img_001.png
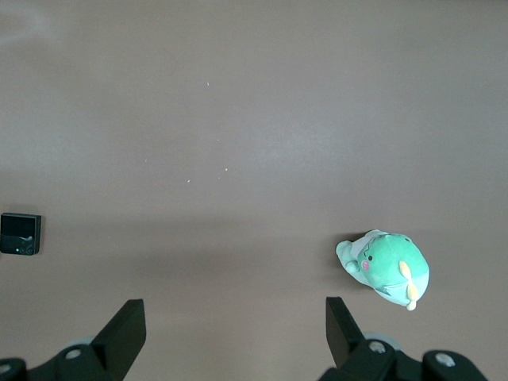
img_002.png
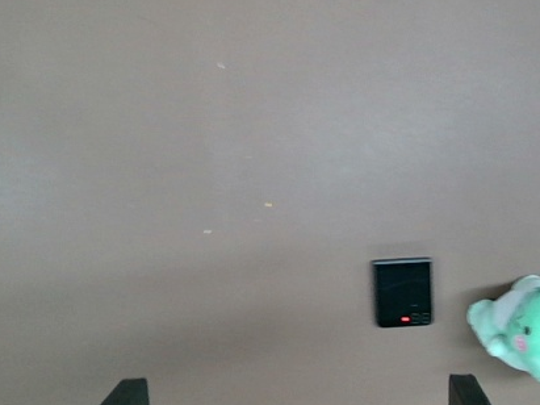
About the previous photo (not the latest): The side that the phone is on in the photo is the left.
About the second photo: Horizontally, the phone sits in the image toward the right.
